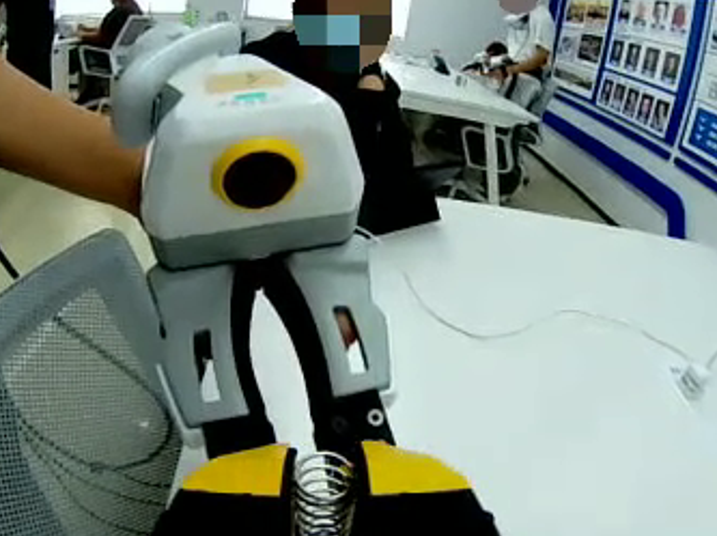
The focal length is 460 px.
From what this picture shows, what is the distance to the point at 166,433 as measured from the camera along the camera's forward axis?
368 mm

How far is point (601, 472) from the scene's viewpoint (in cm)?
36.4

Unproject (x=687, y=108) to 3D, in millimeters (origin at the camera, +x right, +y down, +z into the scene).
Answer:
(2120, -951, 2196)

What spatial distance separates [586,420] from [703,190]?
8.447 ft

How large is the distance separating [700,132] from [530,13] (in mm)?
1327

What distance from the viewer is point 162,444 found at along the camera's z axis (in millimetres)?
359

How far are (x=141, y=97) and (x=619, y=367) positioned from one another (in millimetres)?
588

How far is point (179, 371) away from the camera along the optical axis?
0.470 feet

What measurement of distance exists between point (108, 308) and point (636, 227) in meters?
3.34

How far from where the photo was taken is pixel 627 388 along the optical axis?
0.47m

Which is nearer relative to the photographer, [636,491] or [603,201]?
[636,491]

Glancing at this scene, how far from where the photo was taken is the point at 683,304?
678 millimetres

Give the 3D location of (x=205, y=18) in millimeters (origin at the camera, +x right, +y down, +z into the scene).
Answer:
(-1580, -2606, 4041)

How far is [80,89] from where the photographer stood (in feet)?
11.03

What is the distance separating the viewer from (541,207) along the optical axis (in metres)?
3.22

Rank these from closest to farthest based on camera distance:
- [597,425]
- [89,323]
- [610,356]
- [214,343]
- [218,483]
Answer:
[218,483] < [214,343] < [89,323] < [597,425] < [610,356]

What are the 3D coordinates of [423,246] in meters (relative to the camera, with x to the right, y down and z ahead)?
(0.100, -0.033, 0.700)

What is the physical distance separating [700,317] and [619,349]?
0.944 feet

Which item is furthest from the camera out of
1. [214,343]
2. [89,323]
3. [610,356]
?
[610,356]

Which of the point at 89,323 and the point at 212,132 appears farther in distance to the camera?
the point at 89,323

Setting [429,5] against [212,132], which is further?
[429,5]

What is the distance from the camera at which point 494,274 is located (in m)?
0.66

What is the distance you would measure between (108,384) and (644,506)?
0.49m
